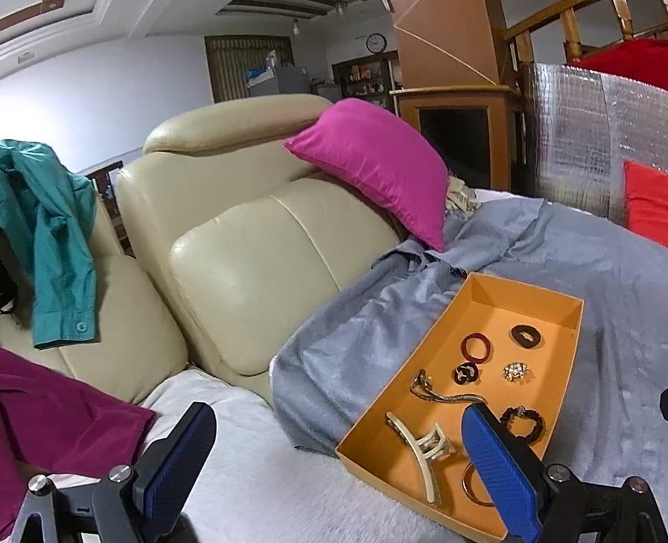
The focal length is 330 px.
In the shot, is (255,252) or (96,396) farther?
(255,252)

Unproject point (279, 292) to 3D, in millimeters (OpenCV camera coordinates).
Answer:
(-93, 35, 548)

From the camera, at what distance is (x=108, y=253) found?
564 mm

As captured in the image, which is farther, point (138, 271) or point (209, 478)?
point (138, 271)

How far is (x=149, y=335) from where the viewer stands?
0.51 m

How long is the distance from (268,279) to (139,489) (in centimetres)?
49.7

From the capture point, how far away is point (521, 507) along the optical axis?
55 mm

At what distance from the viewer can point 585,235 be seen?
0.65 meters

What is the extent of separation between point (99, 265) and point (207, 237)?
0.23m

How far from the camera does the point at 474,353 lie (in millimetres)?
426

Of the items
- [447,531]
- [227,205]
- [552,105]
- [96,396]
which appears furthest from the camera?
[552,105]

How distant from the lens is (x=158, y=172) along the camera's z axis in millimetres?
573

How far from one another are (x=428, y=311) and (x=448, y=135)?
2.649 ft

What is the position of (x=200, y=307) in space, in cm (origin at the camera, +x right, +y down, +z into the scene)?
(-22.8, 5.6, 52.0)

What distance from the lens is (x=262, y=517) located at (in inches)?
10.09

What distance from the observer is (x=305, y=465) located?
12.93 inches

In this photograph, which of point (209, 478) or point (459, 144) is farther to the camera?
point (459, 144)

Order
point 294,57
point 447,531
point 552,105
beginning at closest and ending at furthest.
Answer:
point 447,531 < point 552,105 < point 294,57

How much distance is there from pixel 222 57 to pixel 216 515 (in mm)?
4821

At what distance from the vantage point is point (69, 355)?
377 millimetres

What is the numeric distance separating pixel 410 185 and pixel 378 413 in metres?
0.48

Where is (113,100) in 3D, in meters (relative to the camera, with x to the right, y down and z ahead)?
(-2.470, -2.059, 2.682)

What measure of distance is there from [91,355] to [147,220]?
27.9cm
